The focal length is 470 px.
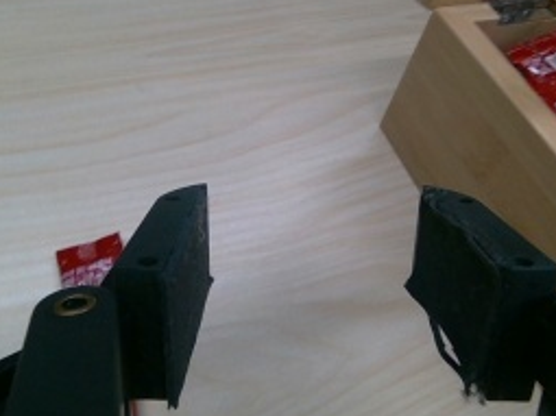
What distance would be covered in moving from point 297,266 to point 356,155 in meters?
0.07

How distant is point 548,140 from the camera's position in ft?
0.54

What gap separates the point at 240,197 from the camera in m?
0.22

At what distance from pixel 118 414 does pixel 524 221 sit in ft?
0.56

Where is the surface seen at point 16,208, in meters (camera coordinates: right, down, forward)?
(-0.113, 0.000, 0.202)

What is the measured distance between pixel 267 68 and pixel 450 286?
212mm

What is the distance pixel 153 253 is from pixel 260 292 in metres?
0.12

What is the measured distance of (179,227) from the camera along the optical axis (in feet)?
0.28

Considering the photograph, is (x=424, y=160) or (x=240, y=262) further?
(x=424, y=160)

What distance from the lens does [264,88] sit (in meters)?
0.26

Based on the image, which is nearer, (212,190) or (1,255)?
(1,255)

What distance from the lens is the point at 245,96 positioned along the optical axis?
0.26m

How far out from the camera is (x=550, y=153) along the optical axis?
0.16 metres

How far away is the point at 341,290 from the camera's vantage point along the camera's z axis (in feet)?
0.67

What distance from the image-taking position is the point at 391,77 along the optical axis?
28.6 cm

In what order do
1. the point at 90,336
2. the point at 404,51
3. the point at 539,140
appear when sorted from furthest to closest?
1. the point at 404,51
2. the point at 539,140
3. the point at 90,336

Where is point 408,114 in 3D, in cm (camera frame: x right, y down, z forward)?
(6.4, -4.6, 23.3)

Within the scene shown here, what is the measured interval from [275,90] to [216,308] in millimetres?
132

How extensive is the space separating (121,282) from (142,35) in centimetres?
23.8

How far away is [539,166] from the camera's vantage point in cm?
16.8

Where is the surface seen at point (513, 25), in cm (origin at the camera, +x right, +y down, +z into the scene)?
(10.4, -8.1, 20.7)

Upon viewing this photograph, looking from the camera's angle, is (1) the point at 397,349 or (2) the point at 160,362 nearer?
(2) the point at 160,362

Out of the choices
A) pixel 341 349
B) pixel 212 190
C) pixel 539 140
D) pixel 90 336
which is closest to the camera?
pixel 90 336
